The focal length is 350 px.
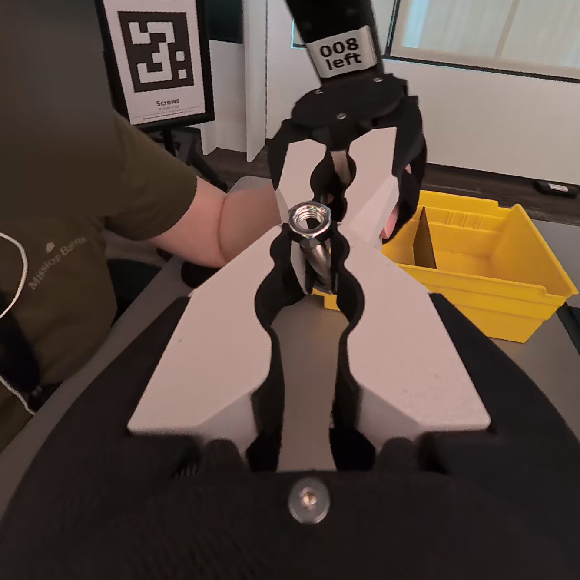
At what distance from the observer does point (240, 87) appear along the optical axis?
2.431 meters

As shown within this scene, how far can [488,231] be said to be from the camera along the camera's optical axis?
1.784 feet

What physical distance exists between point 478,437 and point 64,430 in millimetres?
74

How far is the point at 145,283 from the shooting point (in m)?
0.654

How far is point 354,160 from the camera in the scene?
0.583 feet

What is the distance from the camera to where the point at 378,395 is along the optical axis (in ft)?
0.230

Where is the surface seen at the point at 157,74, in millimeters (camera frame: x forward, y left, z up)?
(768, 298, 490)

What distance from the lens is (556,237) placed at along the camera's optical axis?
0.639 m

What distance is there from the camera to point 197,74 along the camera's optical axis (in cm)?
82.9

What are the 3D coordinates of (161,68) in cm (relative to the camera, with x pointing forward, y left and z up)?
(77.1, 28.9, 50.5)

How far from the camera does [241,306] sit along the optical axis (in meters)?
0.093

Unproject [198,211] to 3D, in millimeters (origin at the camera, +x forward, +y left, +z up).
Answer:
(433, 111, 99)

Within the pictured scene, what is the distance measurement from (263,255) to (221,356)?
0.042 metres

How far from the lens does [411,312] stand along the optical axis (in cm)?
8.8

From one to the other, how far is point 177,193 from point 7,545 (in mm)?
391
